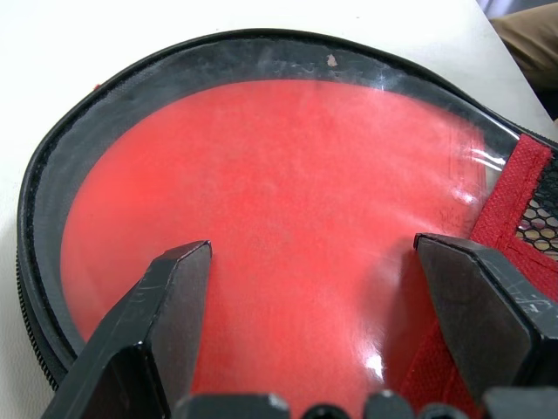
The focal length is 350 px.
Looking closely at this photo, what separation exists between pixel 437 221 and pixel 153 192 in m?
0.099

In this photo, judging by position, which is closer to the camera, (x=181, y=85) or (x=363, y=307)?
(x=363, y=307)

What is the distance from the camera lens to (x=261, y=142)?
136 millimetres

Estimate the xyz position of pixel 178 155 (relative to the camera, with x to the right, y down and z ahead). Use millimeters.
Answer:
(-38, -21, 128)

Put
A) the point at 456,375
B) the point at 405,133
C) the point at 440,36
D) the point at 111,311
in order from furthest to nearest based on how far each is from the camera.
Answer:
the point at 440,36 → the point at 405,133 → the point at 456,375 → the point at 111,311

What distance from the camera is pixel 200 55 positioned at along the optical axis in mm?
148

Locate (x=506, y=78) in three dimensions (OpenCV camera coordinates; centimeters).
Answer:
(12.7, -7.4, 19.0)

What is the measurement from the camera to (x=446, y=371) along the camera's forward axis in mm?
87

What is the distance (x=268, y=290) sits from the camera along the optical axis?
0.103 metres

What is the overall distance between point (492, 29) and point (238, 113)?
20.2cm

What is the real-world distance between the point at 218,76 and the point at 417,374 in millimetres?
134

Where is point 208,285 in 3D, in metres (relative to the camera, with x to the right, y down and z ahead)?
(-0.021, 0.022, 0.103)

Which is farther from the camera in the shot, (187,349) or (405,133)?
(405,133)

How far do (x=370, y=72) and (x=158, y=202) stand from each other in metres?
0.110

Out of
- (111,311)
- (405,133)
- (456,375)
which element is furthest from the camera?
(405,133)

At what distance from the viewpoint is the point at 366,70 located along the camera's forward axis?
0.517 ft

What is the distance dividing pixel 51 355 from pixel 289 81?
13.2cm

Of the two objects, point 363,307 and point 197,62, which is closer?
point 363,307

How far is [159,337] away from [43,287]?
4.4cm

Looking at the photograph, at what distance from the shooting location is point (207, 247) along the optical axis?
0.098m

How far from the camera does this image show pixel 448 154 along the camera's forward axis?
13.7 cm

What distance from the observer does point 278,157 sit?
0.133m

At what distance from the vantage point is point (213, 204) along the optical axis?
119mm
